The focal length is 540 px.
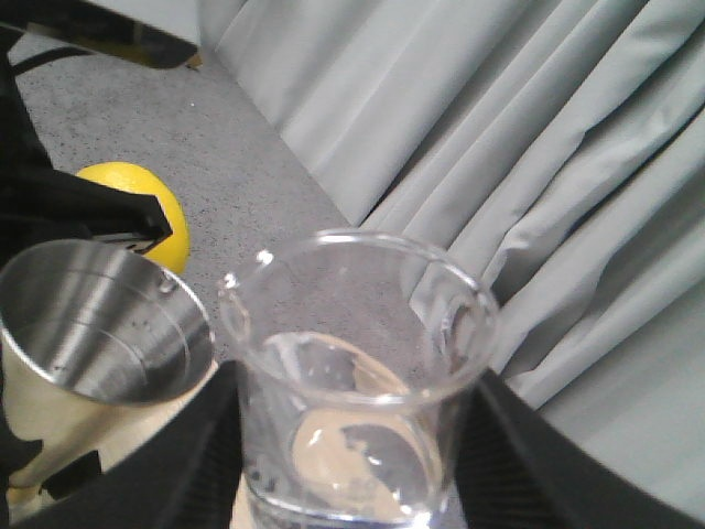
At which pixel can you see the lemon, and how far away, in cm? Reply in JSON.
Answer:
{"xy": [169, 250], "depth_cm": 29.8}

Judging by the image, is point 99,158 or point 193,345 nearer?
point 193,345

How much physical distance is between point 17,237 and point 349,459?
0.110 metres

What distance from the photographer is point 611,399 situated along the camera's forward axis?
52.7 centimetres

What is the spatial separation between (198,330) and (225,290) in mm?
29

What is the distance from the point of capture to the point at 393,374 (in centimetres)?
12.8

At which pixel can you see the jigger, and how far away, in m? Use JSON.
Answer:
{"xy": [98, 321], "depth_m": 0.131}

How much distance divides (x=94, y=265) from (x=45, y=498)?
0.217 feet

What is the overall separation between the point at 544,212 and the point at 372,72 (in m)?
0.296

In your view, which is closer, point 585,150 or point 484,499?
point 484,499

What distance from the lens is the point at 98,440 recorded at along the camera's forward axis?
0.119 m

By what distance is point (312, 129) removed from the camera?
728mm

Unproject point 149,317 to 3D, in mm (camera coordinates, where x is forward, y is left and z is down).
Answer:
(134, 51, 16)

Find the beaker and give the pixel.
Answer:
(359, 375)

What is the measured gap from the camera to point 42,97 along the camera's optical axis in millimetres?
454

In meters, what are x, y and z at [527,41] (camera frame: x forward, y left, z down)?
(0.573, -0.180, -0.223)

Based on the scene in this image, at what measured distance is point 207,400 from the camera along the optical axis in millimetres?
94

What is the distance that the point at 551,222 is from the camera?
510 millimetres

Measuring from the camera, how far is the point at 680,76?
1.557 feet

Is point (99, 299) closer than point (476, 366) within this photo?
No
